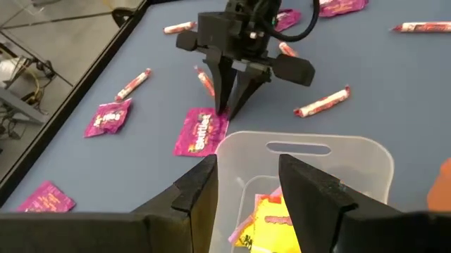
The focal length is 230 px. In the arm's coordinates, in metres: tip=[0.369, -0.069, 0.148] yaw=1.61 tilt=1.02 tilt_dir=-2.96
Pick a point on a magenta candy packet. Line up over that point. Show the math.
Magenta candy packet: pixel (110, 116)
Spot straight below the gripper: (269, 227)
Error right in the picture ≈ -0.255 m
Error up in the picture ≈ 0.209 m
Picture right, in the arm's axes = (cos(yaw), sin(yaw)) = (cos(1.61), sin(1.61)) = (-0.039, 0.999)
Picture up, in the arm's axes = (-sin(yaw), cos(yaw)) = (-0.999, -0.039)
Move = error right × picture right + error up × picture up = -0.255 × (-0.039, 0.999) + 0.209 × (-0.999, -0.039) = (-0.199, -0.263) m
New position = tip + move = (0.369, -0.069) + (-0.199, -0.263) = (0.170, -0.332) m
Length of the move = √((-0.199)² + (-0.263)²) = 0.330 m
Lined up to begin with (within 0.02 m)? 0.330 ≥ 0.02, so no
